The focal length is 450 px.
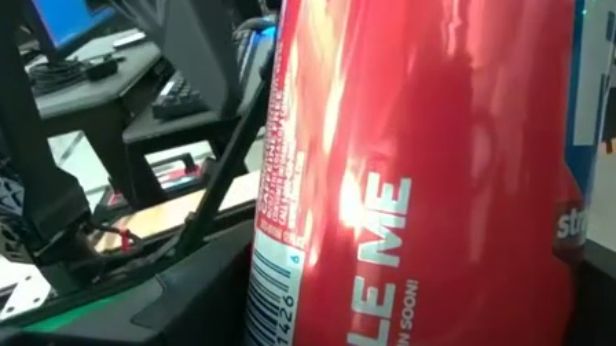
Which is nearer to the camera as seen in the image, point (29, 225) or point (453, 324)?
point (453, 324)

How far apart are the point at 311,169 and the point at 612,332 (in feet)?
0.191

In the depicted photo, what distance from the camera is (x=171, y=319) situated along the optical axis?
0.210 feet

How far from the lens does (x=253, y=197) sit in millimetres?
636

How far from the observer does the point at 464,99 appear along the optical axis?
65 millimetres

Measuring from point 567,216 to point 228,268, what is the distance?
5.9 centimetres

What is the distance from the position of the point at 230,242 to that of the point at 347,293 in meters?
0.032

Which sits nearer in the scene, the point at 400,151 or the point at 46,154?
the point at 400,151

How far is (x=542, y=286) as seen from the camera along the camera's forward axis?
0.068 m

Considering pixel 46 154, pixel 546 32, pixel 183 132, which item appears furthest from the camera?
pixel 183 132

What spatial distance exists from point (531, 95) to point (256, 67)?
3.038 ft

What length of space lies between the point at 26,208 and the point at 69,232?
72 millimetres

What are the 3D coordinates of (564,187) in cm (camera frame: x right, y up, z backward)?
(4.2, -0.2, -6.8)

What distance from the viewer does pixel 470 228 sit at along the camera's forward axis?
0.214ft

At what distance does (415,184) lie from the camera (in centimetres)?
6.6

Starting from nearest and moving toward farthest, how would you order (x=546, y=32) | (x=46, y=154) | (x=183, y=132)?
(x=546, y=32)
(x=46, y=154)
(x=183, y=132)

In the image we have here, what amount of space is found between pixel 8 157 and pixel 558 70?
49.8 cm

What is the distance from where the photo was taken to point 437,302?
0.217 ft

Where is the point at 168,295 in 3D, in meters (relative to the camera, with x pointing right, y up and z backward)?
(-0.021, -0.019, -0.070)

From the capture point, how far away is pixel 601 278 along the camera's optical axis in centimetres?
7.3

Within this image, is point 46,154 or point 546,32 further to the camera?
point 46,154

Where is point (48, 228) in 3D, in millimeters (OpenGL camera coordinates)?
(-278, -60, -514)

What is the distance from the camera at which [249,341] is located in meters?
0.084
